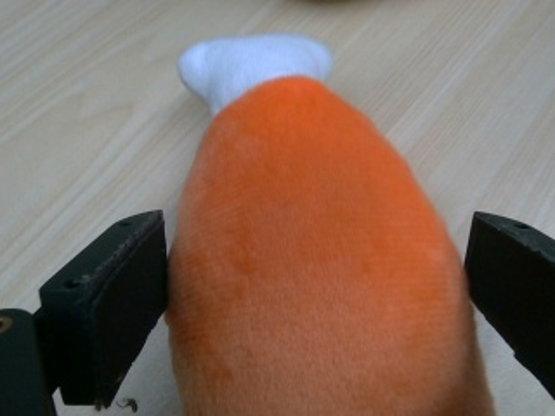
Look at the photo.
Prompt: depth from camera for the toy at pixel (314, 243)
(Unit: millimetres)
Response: Approx. 76 mm

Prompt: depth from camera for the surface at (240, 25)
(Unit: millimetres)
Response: Approx. 170 mm

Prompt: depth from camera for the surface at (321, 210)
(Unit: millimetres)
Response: Approx. 79 mm

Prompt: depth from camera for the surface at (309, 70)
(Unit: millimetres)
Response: Approx. 113 mm

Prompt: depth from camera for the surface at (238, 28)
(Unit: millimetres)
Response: Approx. 169 mm

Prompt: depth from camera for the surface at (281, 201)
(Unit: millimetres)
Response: Approx. 81 mm

